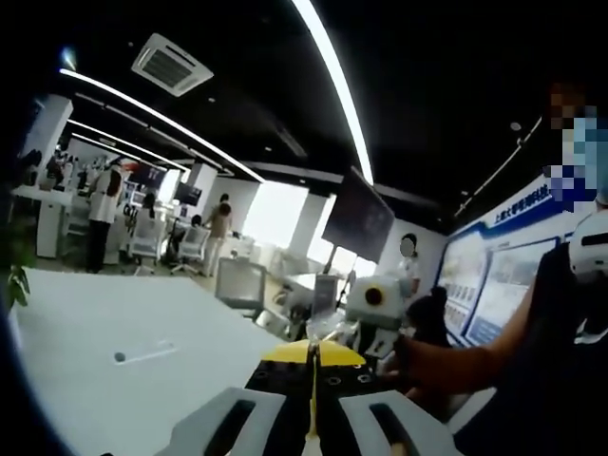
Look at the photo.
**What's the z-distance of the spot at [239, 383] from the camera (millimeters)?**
482 millimeters

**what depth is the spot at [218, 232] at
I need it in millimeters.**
3139 millimeters

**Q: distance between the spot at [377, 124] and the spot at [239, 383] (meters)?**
2.688 meters

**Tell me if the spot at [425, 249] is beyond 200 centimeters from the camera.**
yep

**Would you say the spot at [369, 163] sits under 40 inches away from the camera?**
nope

